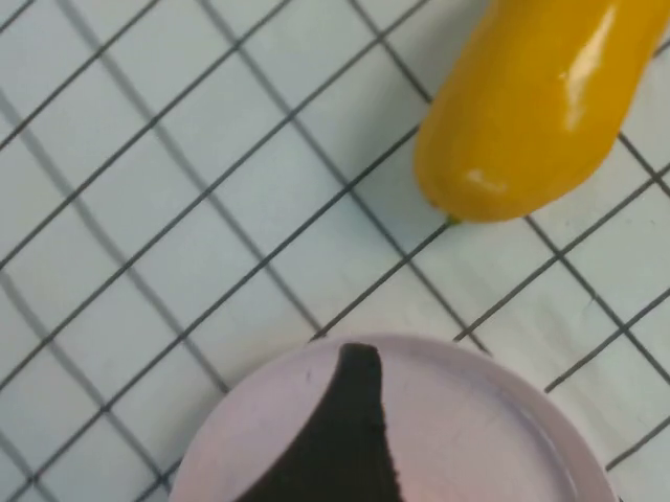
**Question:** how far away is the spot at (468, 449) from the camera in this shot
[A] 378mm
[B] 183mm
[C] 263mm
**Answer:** [C]

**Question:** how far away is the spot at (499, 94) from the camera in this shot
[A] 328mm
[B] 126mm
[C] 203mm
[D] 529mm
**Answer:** [C]

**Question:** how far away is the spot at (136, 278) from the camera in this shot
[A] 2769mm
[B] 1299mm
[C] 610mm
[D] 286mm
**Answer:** [D]

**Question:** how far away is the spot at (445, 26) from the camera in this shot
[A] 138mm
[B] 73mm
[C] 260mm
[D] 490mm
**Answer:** [C]

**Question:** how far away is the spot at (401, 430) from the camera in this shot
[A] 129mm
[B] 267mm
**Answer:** [B]

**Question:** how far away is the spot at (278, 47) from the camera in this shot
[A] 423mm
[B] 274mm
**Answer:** [B]

